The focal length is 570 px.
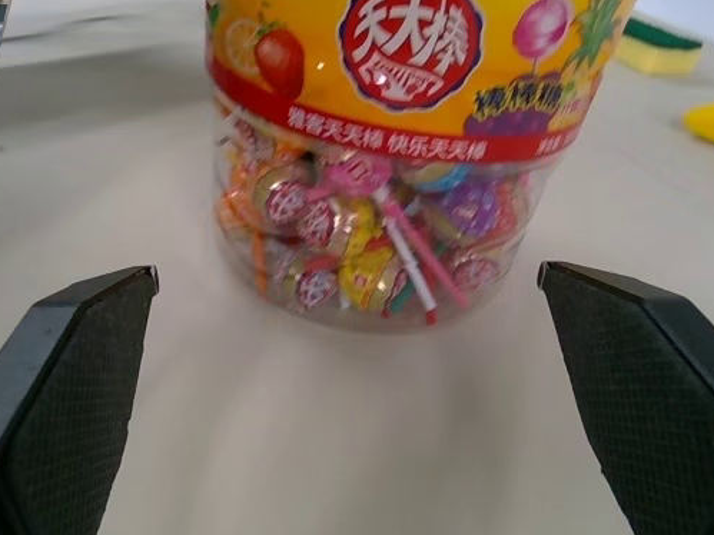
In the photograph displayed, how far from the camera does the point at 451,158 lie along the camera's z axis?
6.57 inches

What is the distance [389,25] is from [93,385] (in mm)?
110

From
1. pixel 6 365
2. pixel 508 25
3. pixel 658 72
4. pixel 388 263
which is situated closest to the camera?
pixel 6 365

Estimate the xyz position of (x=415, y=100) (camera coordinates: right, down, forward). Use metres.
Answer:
(0.016, -0.045, 0.152)

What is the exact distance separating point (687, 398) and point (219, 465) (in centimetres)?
12.4

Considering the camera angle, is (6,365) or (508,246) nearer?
(6,365)

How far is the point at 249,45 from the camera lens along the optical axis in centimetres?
15.6

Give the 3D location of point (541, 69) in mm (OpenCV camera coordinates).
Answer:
(49, -53, 151)

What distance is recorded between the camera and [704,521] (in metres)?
0.065

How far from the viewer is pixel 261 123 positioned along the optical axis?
173mm

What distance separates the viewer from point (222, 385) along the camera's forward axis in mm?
184

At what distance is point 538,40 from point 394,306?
101 millimetres

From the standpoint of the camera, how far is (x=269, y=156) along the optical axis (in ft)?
0.601

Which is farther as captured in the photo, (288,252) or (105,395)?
(288,252)

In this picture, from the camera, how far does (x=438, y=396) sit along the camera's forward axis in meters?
0.193

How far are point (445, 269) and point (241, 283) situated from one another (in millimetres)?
83

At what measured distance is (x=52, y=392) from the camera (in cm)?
6.2

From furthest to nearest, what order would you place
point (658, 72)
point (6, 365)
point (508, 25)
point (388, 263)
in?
point (658, 72) → point (388, 263) → point (508, 25) → point (6, 365)

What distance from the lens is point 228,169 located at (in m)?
0.203

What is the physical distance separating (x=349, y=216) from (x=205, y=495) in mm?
93

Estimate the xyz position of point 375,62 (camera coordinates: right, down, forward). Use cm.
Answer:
(0.5, -5.3, 14.5)

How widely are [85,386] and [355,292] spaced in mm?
137

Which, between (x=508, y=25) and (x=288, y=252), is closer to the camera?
(x=508, y=25)
